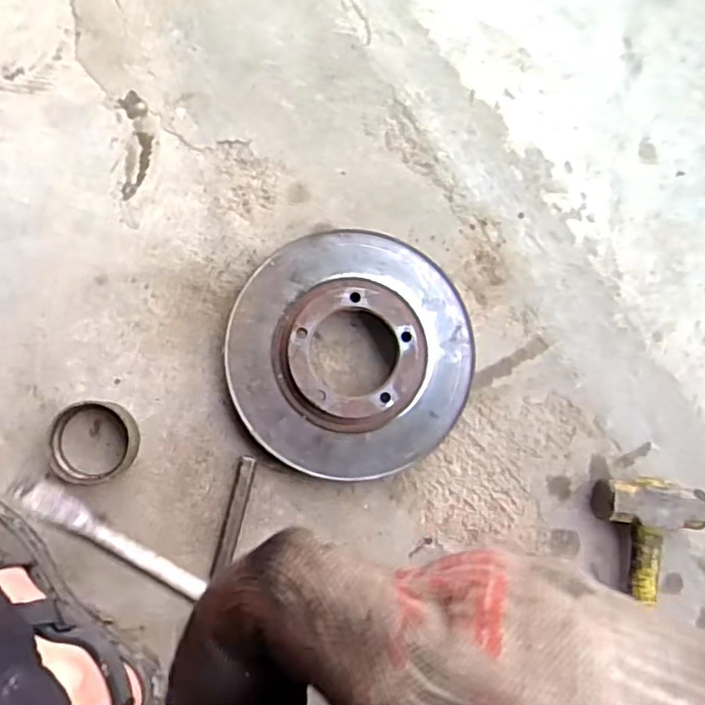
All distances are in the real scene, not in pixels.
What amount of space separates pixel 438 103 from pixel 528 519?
0.459m

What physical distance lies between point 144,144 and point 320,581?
24.51 inches

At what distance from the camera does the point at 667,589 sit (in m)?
0.682

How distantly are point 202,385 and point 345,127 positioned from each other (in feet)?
1.025

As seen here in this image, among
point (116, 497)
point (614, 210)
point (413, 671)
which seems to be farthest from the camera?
point (614, 210)

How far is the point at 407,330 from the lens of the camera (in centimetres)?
63.8

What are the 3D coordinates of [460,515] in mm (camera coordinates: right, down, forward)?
(112, 169, 669)

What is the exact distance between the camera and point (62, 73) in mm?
663

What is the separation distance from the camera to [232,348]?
632mm

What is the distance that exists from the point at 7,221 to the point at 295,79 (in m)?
0.329

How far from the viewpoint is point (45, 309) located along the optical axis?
2.102 ft

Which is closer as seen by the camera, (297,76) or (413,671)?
(413,671)

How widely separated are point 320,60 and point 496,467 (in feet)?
1.557

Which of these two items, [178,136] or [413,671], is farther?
[178,136]

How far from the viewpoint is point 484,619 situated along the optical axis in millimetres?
138

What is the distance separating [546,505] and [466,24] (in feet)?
1.796

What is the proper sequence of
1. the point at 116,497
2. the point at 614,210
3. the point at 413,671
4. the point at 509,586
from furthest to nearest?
the point at 614,210 > the point at 116,497 > the point at 509,586 > the point at 413,671

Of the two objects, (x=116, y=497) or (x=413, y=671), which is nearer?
(x=413, y=671)

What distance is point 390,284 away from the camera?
0.658 metres

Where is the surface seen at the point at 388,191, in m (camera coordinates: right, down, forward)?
(0.039, -0.172, 0.691)

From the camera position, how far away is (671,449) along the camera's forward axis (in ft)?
2.307

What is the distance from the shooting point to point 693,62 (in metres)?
0.827

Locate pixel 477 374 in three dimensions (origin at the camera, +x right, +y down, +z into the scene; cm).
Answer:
(13.2, 2.3, 67.9)
